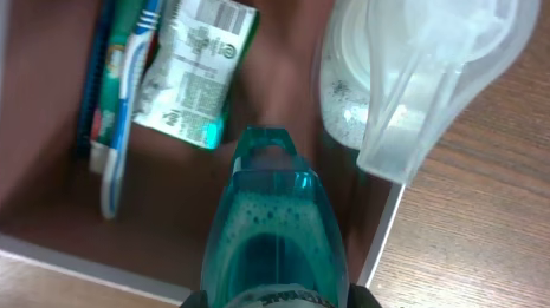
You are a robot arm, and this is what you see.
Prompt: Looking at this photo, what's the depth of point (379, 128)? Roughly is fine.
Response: 9 cm

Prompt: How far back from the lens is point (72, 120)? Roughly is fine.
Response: 25 cm

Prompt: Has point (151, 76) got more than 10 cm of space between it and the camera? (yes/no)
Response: yes

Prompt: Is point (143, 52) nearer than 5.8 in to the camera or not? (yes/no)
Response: no

